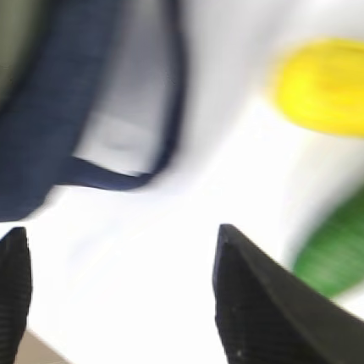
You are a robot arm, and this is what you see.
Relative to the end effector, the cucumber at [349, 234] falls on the right.
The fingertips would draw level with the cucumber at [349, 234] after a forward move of 0.081 meters.
